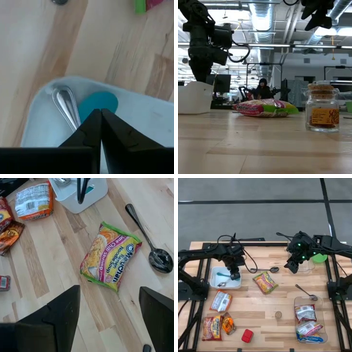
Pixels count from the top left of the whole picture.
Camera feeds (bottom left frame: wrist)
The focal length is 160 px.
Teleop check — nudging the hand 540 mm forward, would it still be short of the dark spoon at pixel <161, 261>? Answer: No.
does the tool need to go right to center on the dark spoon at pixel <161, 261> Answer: Yes.
